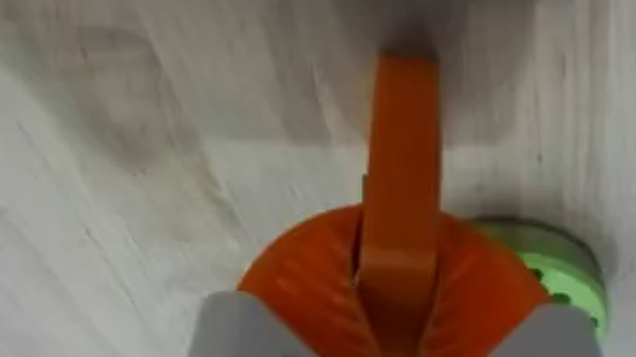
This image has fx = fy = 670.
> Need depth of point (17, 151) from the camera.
Roughly 252 millimeters.
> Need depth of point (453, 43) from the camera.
Roughly 203 millimeters.
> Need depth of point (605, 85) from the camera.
Roughly 206 millimeters.
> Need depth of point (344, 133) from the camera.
Roughly 230 millimeters.
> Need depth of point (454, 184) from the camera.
Roughly 240 millimeters.
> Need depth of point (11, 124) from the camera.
Roughly 243 millimeters.
